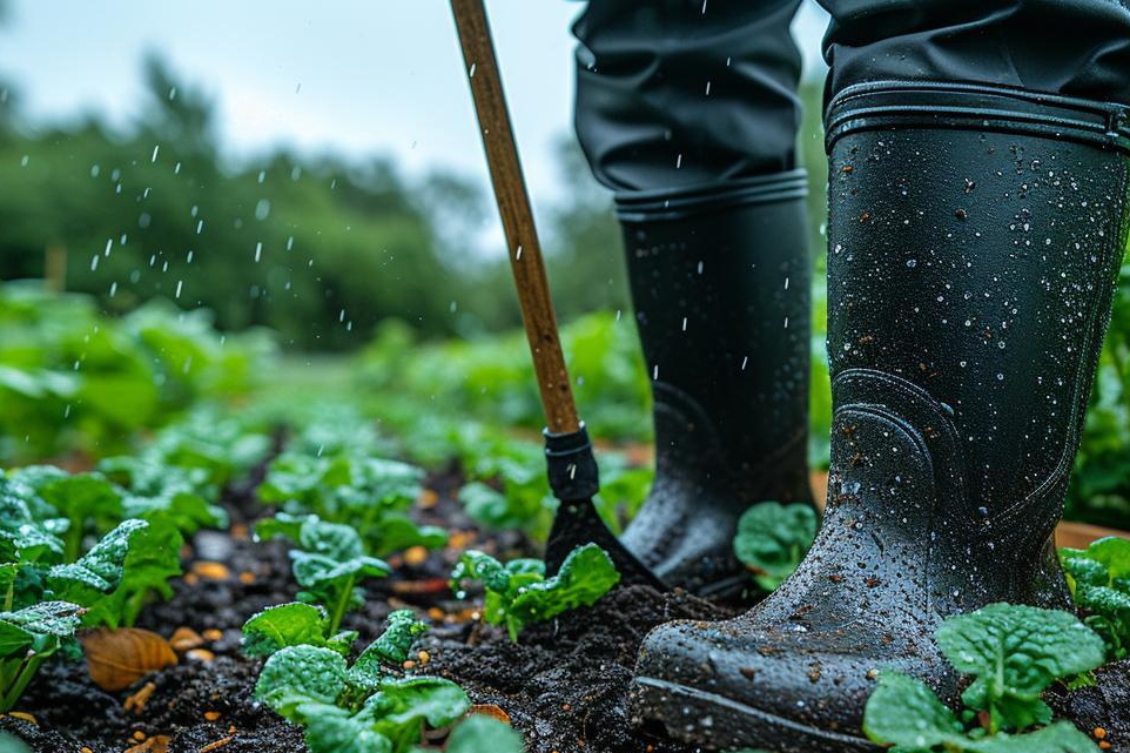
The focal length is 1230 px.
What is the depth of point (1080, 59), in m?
0.602
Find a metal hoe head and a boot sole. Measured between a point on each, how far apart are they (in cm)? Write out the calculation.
Metal hoe head: pixel (582, 509), depth ≈ 78.6 cm
Boot sole: pixel (752, 730), depth ≈ 57.0 cm
Gap in the image plane ≈ 13.5 cm
Depth gap = 78.6 - 57.0 = 21.6 cm
Total distance = √(gap in the image plane² + depth gap²) = √(13.5² + 21.6²) = 25.5 cm
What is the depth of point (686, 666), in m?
0.583
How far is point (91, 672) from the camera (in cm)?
75.7
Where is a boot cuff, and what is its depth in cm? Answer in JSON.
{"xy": [984, 113], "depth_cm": 59.8}
